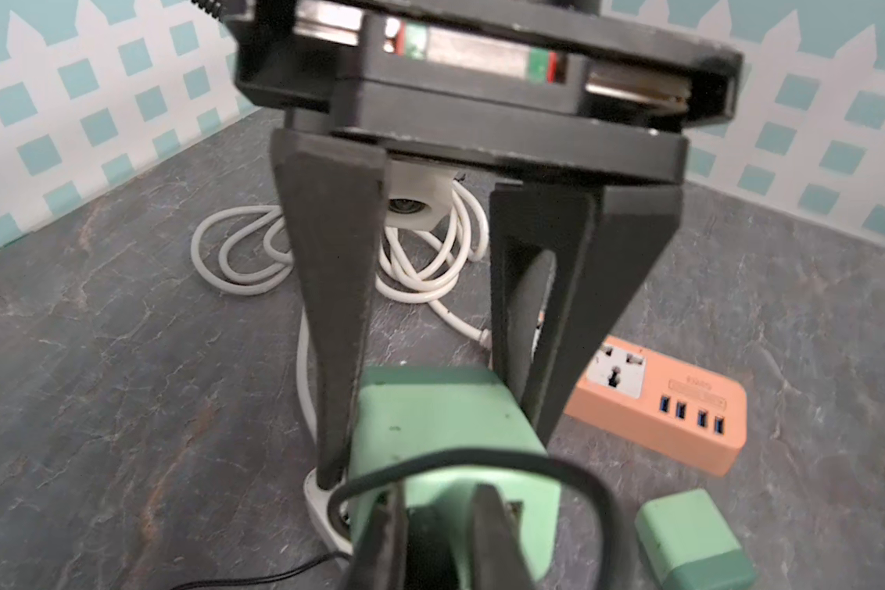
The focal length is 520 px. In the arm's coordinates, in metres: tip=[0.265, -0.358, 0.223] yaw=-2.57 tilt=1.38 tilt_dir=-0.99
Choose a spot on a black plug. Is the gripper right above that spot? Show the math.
Black plug: pixel (432, 557)
Spot straight below the gripper: (430, 529)
Offset right in the image: about 0.000 m
Offset up in the image: about -0.007 m
Image right, in the arm's axes = (cos(yaw), sin(yaw)) = (cos(-2.57), sin(-2.57)) = (-0.841, -0.541)
Image up, in the arm's axes = (-sin(yaw), cos(yaw)) = (0.541, -0.841)
Move = offset right * image right + offset up * image up = 0.000 * (-0.841, -0.541) + (-0.007) * (0.541, -0.841) = (-0.004, 0.006) m
New position = tip + move = (0.265, -0.358) + (-0.004, 0.006) = (0.261, -0.352) m
Length of the move = sqrt((-0.004)^2 + 0.006^2) = 0.007 m
Lined up (within 0.02 m)? 0.007 < 0.02, so yes
